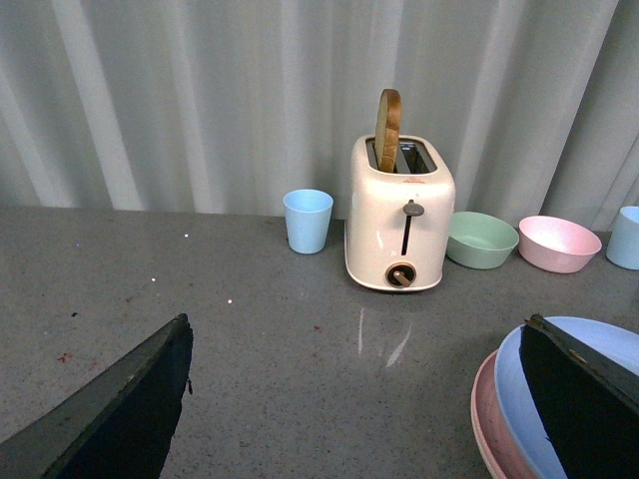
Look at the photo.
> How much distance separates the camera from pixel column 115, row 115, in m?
0.646 m or so.
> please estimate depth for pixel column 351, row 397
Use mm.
Approximately 415 mm.
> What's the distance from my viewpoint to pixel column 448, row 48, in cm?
Roughly 61.3 cm.
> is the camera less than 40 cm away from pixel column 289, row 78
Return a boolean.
False
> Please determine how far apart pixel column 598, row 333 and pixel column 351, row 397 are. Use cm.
Straight line: 26.3 cm.
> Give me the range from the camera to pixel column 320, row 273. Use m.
Approximately 0.602 m.
